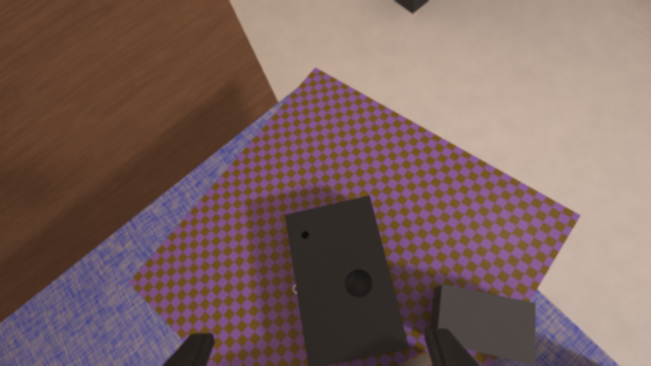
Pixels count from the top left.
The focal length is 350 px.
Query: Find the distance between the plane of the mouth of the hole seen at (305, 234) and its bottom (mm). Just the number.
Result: 17
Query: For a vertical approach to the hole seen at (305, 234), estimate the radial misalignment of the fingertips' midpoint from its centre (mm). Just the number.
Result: 99
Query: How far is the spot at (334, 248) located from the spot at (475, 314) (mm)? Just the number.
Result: 149
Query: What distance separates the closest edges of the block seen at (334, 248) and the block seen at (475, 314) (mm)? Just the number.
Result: 26
